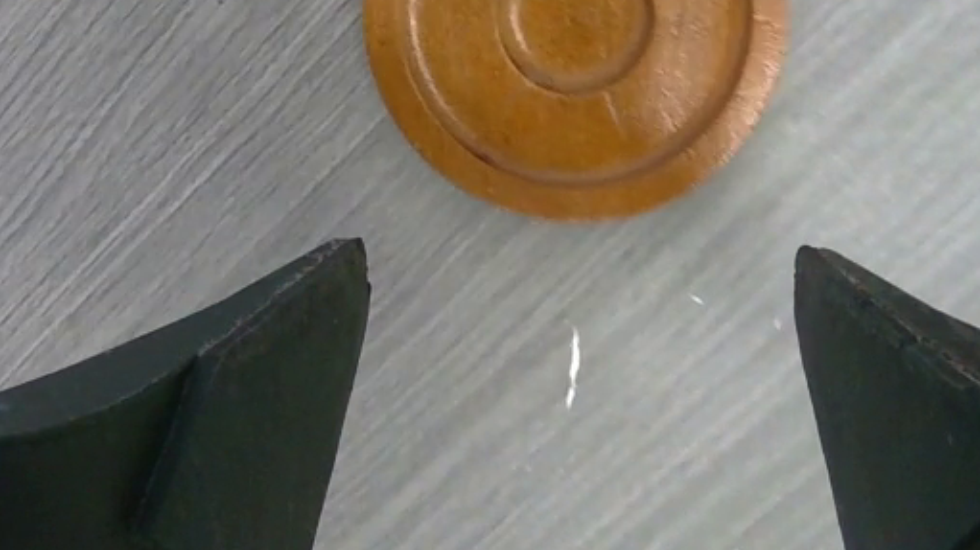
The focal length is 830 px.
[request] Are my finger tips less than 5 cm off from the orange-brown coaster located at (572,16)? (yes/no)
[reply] no
